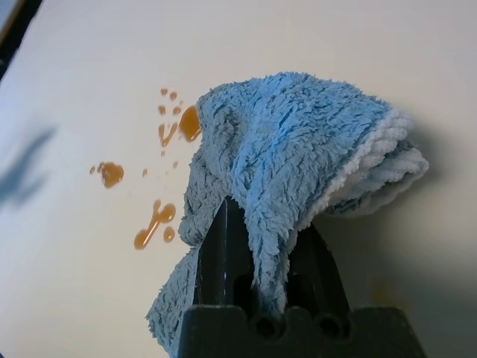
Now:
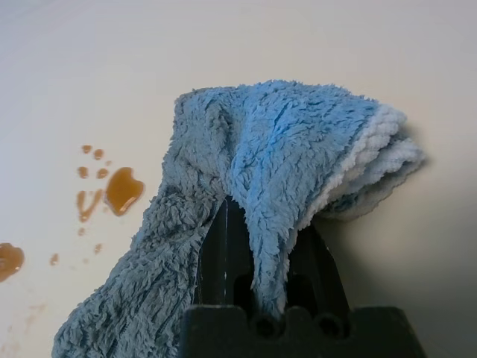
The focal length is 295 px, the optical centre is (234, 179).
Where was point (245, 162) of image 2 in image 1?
moved
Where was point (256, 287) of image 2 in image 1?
moved
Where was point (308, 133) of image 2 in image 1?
moved
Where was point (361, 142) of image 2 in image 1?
moved
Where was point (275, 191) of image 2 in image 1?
moved
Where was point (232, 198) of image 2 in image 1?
on the gripper
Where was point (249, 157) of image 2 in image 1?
moved
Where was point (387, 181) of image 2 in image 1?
moved
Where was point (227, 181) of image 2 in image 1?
moved
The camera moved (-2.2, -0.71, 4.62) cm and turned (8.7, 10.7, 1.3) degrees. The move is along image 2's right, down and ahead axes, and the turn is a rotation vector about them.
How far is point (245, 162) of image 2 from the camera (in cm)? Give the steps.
In image 1: it moved, so can't triangulate
Depth by eye ≈ 10.1 cm
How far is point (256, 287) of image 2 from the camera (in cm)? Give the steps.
In image 1: it moved, so can't triangulate
Depth by eye ≈ 7.5 cm
